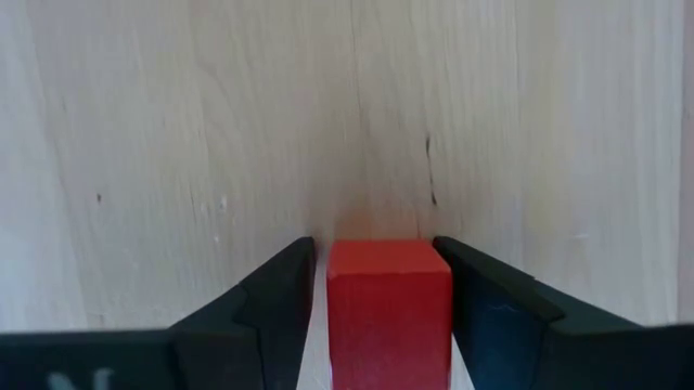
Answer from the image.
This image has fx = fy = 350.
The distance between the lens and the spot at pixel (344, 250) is 9 cm.
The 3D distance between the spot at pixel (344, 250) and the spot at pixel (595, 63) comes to 9 cm.
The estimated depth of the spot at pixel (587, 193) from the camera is 10 cm.
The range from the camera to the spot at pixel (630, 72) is 10 cm.
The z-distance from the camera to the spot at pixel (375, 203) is 10 cm.
